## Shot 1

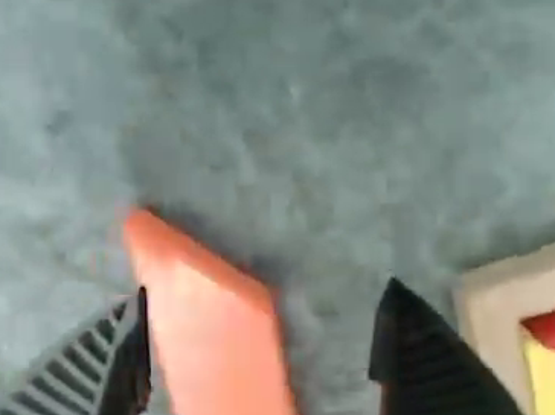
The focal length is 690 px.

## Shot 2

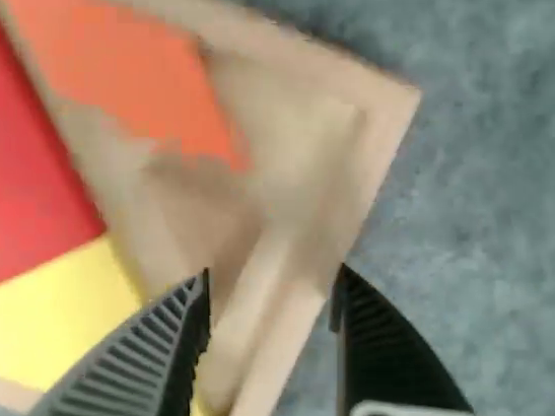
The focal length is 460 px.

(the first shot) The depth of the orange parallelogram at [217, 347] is 147 mm.
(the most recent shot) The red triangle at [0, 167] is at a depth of 117 mm.
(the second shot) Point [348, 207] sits 120 mm from the camera.
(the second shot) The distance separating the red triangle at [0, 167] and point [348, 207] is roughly 91 mm.
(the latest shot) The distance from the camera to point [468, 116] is 123 mm.
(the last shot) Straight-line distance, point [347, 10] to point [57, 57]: 72 mm.
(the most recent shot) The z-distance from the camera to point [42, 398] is 80 mm.
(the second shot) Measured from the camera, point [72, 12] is 109 mm away.
